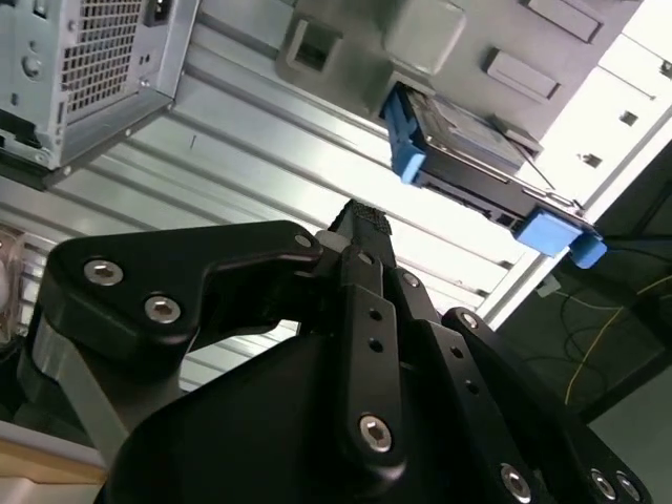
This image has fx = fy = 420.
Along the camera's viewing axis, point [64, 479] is 91.4 cm out.
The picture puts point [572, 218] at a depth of 20.9 cm.
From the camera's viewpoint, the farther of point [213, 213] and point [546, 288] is point [546, 288].
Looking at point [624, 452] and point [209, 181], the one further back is point [624, 452].
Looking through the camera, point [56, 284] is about 6.9 cm away.
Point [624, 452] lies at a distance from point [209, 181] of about 191.0 cm.
